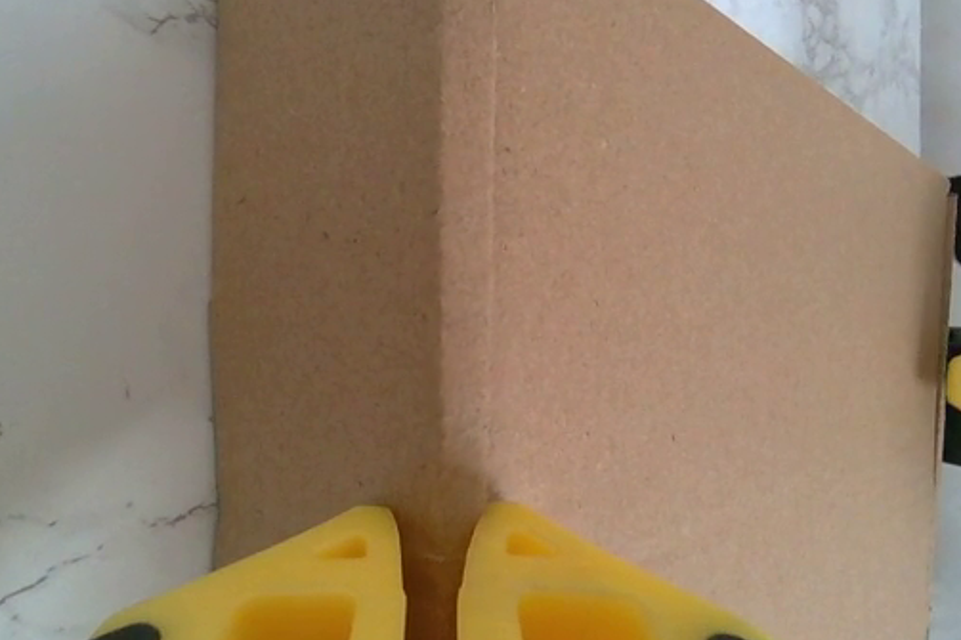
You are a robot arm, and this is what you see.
Query: Please say if the paper box seen at (581, 283) is on the left or right of the tool. Reply in plain English.
Result: Hmm, right.
Query: How much does the wrist need to advance for the fingertips to be even with the paper box seen at (581, 283)? Reply in plain English.
Result: 2.6 centimeters ahead.
